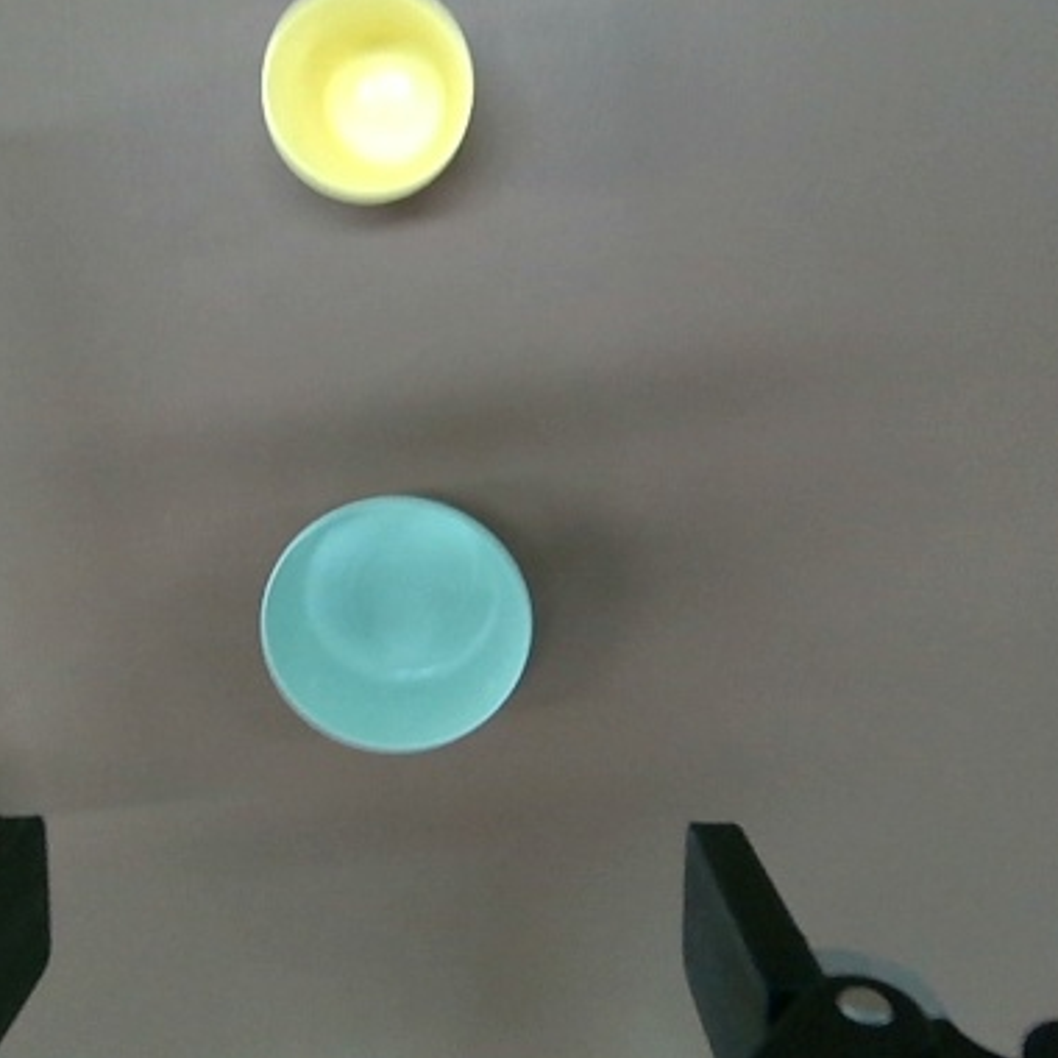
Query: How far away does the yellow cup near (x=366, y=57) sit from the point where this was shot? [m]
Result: 0.46 m
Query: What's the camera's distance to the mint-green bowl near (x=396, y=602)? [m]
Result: 0.52 m
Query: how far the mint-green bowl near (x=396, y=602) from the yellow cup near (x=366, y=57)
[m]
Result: 0.25 m
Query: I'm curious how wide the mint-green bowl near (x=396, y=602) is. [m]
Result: 0.12 m
